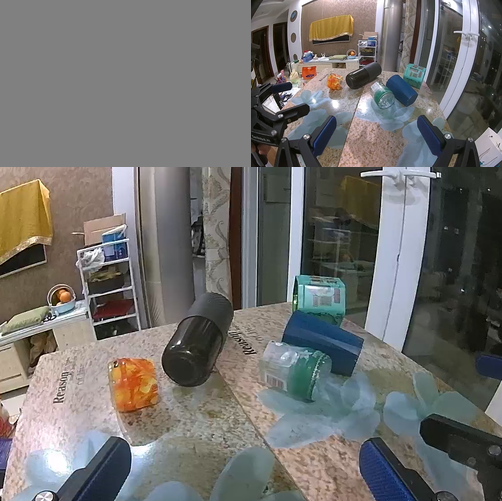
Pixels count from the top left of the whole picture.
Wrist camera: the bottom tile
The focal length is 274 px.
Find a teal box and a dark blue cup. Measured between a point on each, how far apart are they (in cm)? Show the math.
Teal box: at (319, 298), depth ≈ 47.4 cm
Dark blue cup: at (322, 342), depth ≈ 38.1 cm
Gap across the image ≈ 9.0 cm
Depth gap = 47.4 − 38.1 = 9.3 cm
Total distance = √(gap across the image² + depth gap²) = √(9.0² + 9.3²) = 12.9 cm
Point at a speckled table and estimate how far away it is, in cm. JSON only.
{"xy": [211, 444], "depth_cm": 28.8}
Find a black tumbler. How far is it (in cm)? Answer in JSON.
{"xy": [198, 345], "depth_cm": 35.7}
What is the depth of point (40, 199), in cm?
116.7
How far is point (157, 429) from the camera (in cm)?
30.3
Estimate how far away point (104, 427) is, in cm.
29.8
